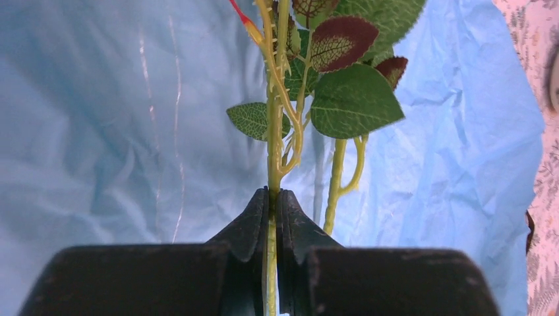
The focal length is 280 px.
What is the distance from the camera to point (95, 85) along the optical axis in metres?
0.109

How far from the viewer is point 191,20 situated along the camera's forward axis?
124 millimetres

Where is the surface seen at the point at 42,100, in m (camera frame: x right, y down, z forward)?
(-0.083, -0.021, 0.097)

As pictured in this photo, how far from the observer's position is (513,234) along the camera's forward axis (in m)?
0.308

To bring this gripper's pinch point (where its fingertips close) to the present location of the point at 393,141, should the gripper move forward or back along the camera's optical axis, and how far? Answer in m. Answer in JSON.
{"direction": "forward", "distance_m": 0.051}

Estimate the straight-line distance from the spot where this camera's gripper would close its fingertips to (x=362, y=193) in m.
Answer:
0.071

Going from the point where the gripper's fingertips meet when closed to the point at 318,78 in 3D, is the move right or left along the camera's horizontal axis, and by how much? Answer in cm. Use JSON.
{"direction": "right", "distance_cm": 1.8}

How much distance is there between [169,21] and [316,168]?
0.106 meters

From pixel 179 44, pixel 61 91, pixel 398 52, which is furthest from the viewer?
pixel 398 52

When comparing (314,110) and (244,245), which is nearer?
(244,245)

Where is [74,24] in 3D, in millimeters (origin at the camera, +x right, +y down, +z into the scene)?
(-74, -49, 100)

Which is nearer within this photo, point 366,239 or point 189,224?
point 189,224

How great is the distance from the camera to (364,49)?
108 mm

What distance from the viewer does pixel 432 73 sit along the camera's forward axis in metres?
0.210

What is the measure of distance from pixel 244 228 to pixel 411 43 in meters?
0.178

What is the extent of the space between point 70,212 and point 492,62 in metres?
0.304

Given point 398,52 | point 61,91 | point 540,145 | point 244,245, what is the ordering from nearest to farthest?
point 244,245, point 61,91, point 398,52, point 540,145

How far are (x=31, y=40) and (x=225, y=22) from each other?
0.073 meters

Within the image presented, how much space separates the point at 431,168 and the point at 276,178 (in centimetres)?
16.1

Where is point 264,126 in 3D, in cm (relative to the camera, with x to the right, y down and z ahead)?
(-0.9, -1.8, 14.6)

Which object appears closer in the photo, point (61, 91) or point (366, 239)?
point (61, 91)

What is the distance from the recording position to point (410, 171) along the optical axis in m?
0.216

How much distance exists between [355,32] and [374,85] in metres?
0.022

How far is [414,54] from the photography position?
19.7cm

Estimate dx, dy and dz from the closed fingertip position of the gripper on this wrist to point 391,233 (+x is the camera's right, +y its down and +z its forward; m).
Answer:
(0.087, 0.037, 0.066)

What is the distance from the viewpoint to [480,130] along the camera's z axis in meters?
0.245

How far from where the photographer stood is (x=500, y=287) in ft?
1.044
